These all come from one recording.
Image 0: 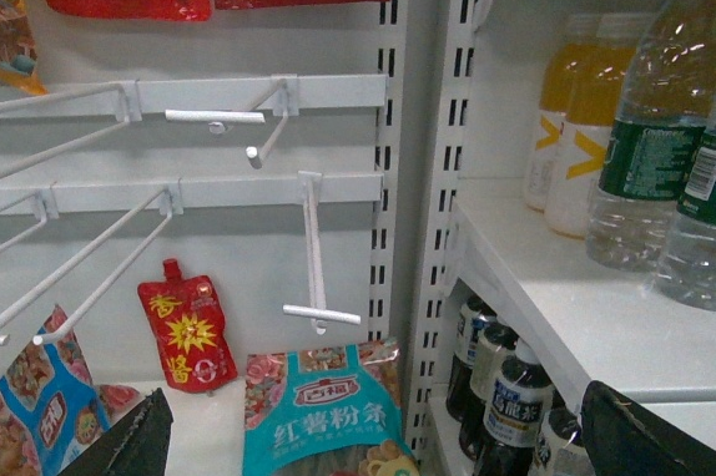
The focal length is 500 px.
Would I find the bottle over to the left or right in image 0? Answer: Right.
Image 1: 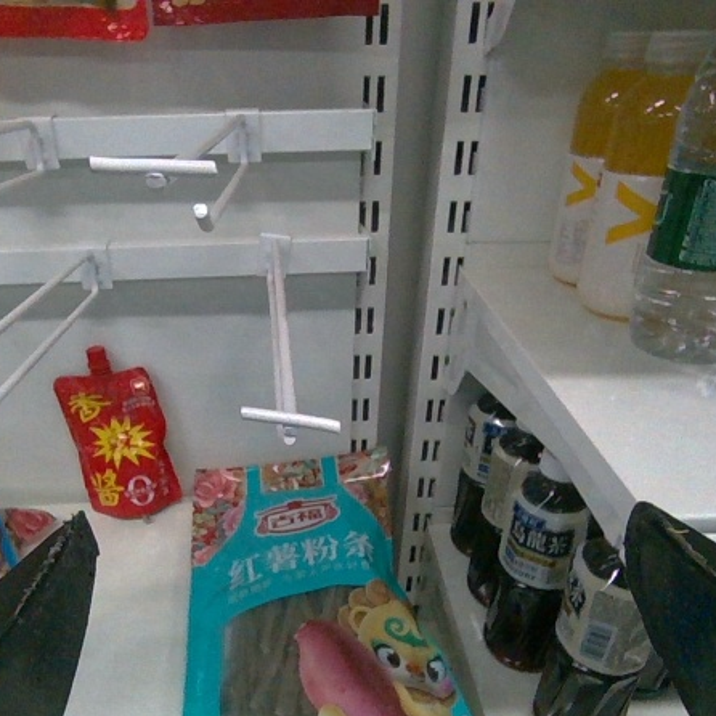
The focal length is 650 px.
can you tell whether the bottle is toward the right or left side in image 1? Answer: Right.
